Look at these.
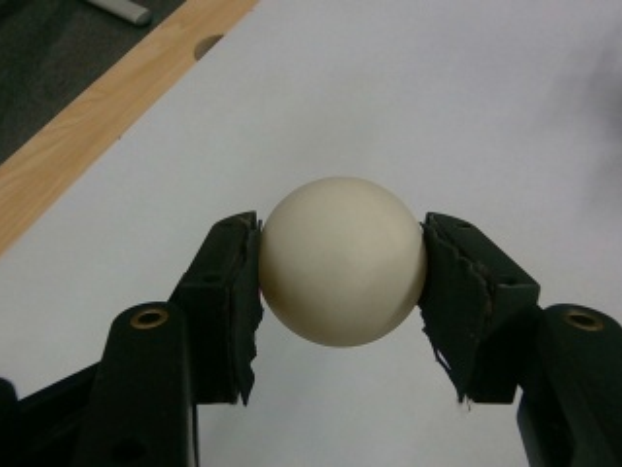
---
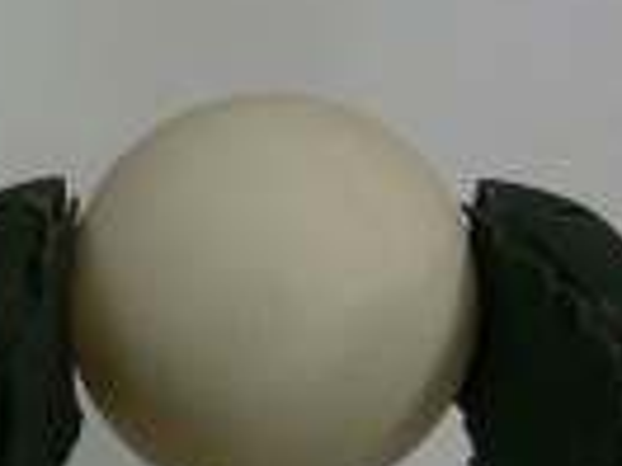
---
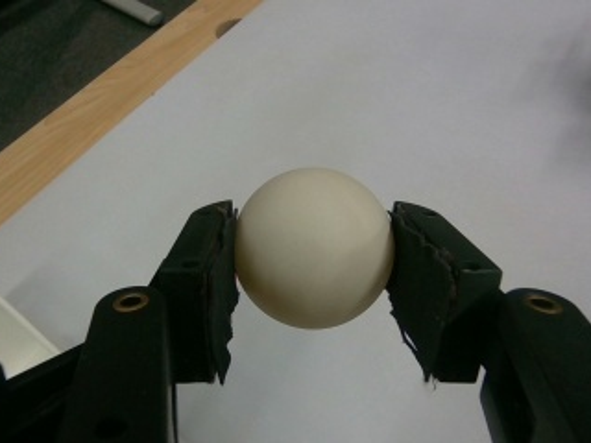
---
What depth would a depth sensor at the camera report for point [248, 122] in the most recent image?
approximately 15.2 inches
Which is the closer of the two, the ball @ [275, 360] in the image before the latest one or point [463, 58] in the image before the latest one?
the ball @ [275, 360] in the image before the latest one
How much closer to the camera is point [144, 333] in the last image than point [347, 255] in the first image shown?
1.1 inches
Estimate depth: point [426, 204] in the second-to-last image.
approximately 3.9 inches
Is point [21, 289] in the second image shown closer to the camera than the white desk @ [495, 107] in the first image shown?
yes
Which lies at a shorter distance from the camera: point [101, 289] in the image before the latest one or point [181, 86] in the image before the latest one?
point [101, 289] in the image before the latest one
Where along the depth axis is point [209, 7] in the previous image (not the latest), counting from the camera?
approximately 14.3 inches
